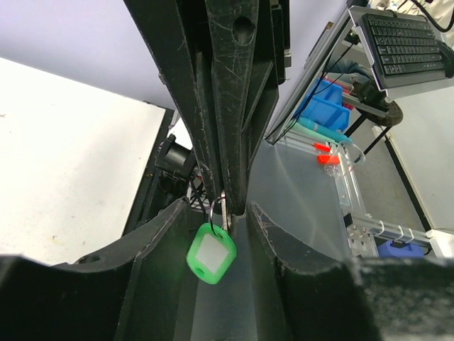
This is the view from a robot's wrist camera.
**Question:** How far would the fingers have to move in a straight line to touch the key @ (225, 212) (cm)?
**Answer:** About 1.9cm

